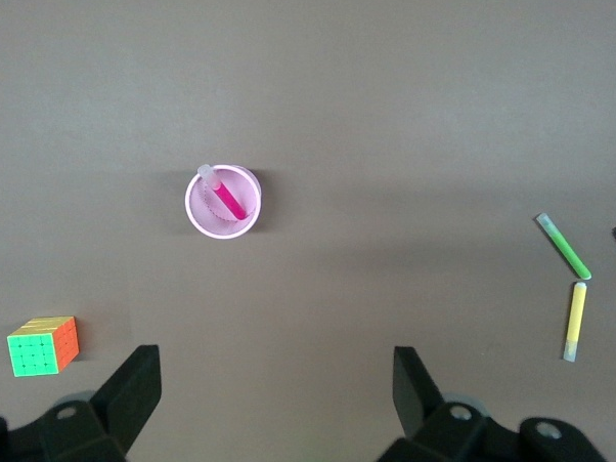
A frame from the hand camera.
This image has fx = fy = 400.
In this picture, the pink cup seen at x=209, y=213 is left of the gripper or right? left
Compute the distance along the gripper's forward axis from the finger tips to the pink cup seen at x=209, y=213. 15.6 inches
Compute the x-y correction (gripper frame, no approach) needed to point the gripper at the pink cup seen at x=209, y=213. left by 4.7 inches, then up by 1.5 inches
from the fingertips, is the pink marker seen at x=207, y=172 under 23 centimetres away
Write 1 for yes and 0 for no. 0
